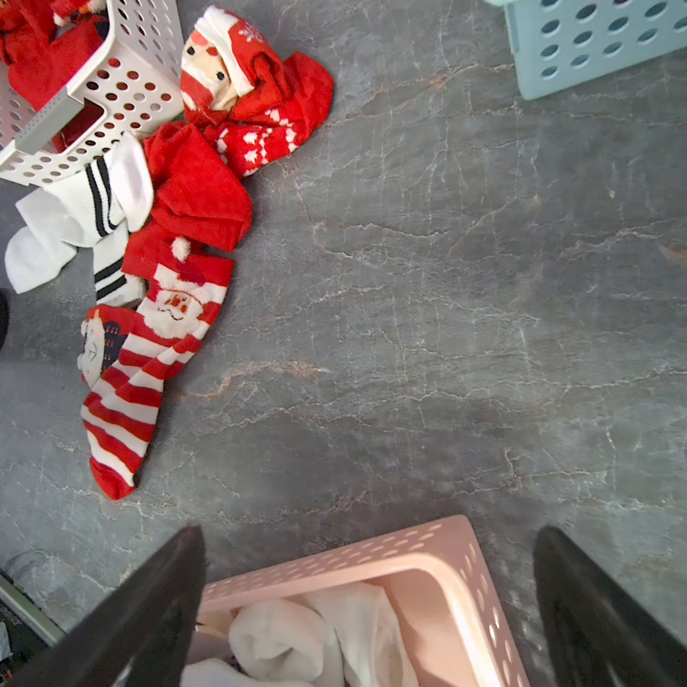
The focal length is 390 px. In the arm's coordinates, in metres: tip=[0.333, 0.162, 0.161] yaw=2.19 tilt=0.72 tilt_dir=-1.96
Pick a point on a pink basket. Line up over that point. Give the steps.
Pink basket: pixel (425, 561)
Where the gripper would land: (472, 457)
Error right in the picture ≈ -0.004 m
Error up in the picture ≈ -0.027 m
Picture right, in the arm's axes = (cos(yaw), sin(yaw)) = (cos(2.19), sin(2.19)) = (-0.580, 0.814)
Picture up, in the arm's axes = (-sin(yaw), cos(yaw)) = (-0.814, -0.580)
Move = error right × picture right + error up × picture up = -0.004 × (-0.580, 0.814) + (-0.027) × (-0.814, -0.580) = (0.024, 0.012) m
Target = tip + move = (0.333, 0.162) + (0.024, 0.012) = (0.357, 0.174) m
Distance to move = √(0.024² + 0.012²) = 0.027 m
Lined up before moving (within 0.02 m)? 0.027 ≥ 0.02, so no
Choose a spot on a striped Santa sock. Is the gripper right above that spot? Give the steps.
Striped Santa sock: pixel (188, 277)
Where the gripper would land: (472, 457)
Error right in the picture ≈ -0.228 m
Error up in the picture ≈ 0.122 m
Picture right, in the arm's axes = (cos(yaw), sin(yaw)) = (cos(2.19), sin(2.19)) = (-0.580, 0.814)
Picture up, in the arm's axes = (-sin(yaw), cos(yaw)) = (-0.814, -0.580)
Move = error right × picture right + error up × picture up = -0.228 × (-0.580, 0.814) + 0.122 × (-0.814, -0.580) = (0.033, -0.256) m
Target = tip + move = (0.333, 0.162) + (0.033, -0.256) = (0.366, -0.094) m
Distance to move = √(0.033² + (-0.256)²) = 0.258 m
Lined up (within 0.02 m)? 0.258 ≥ 0.02, so no
